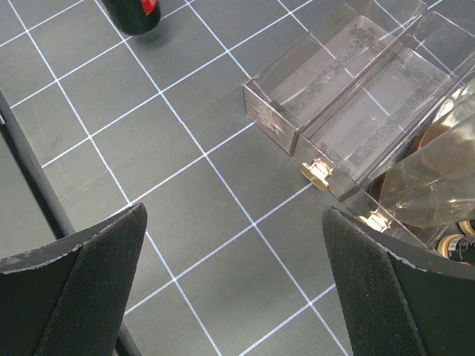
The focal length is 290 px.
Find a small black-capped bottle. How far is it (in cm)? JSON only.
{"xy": [136, 18], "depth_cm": 36.8}
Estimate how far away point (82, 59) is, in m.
0.407
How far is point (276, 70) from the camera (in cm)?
38.6
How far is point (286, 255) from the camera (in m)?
0.325
